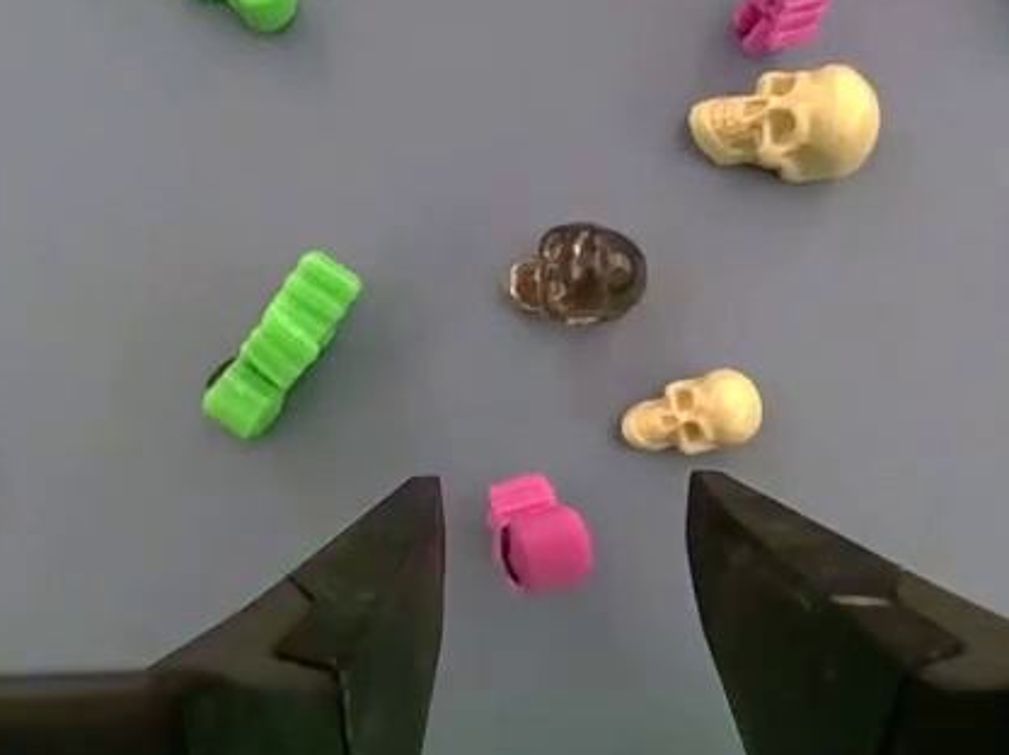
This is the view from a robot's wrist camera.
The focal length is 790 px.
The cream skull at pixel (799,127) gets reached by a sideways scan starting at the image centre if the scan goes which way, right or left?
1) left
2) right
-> 2) right
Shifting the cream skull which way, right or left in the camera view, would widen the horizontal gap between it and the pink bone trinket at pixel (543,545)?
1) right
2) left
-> 1) right
